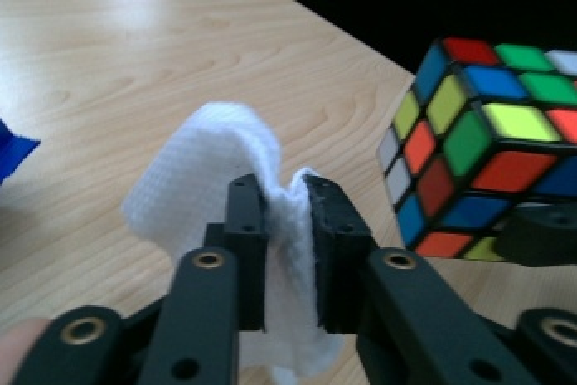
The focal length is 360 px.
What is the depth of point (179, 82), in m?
0.29
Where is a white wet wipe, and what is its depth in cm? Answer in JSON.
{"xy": [201, 166], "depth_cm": 10.3}
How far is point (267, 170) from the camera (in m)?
0.10
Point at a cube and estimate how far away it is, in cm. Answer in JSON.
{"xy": [491, 141], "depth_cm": 9.4}
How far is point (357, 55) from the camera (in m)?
0.43
